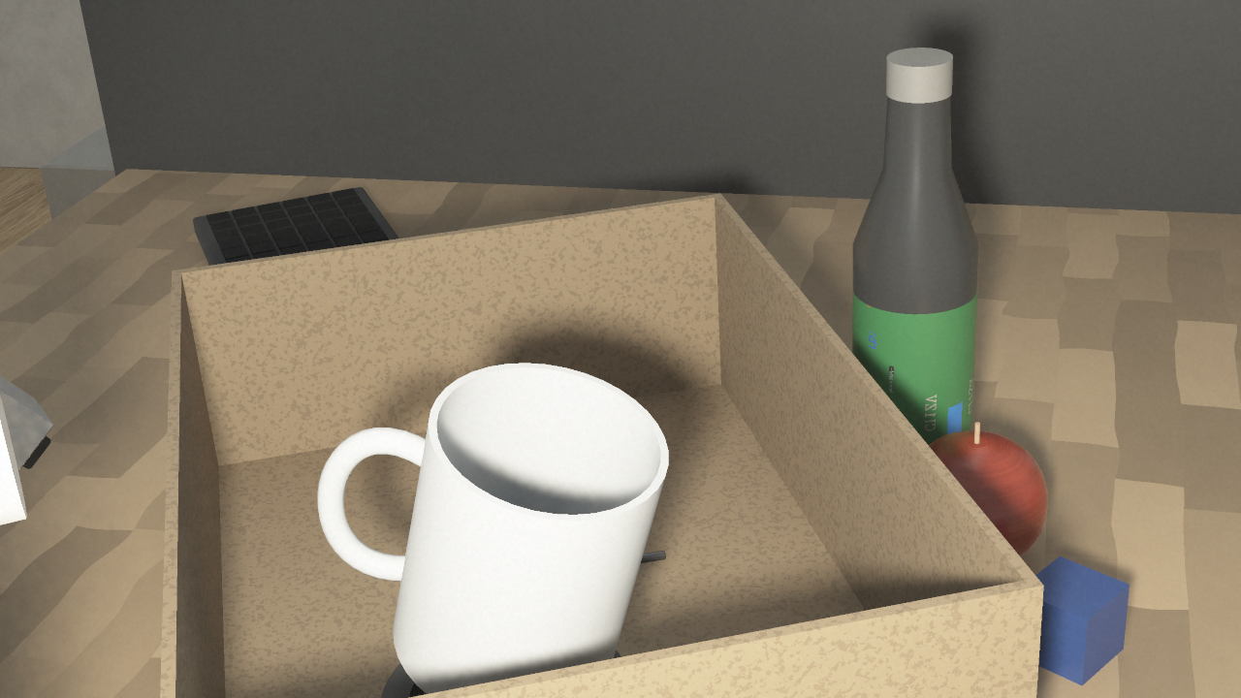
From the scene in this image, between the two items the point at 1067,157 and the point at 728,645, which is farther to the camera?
the point at 1067,157

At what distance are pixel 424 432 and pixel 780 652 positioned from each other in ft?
1.372

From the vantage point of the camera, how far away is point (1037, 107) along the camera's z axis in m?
1.164

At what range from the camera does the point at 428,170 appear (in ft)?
4.304

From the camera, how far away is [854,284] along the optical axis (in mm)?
807

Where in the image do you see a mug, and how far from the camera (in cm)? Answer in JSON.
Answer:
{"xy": [498, 555], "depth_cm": 57.7}

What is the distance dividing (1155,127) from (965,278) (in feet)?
1.431

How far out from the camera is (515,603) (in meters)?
0.588

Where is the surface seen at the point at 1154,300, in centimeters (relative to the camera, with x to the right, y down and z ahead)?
(33.6, -3.1, 104.6)

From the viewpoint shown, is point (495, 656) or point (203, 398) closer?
point (495, 656)

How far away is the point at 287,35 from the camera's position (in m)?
1.291

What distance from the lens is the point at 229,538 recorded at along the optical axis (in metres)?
0.853

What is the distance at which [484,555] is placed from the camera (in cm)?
58.0

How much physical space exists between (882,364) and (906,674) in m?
0.250

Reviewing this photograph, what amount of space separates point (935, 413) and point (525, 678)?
1.084ft

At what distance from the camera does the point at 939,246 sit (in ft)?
2.538

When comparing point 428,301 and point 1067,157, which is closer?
point 428,301

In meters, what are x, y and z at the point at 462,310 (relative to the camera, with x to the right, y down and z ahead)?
(-0.087, -0.021, 0.915)
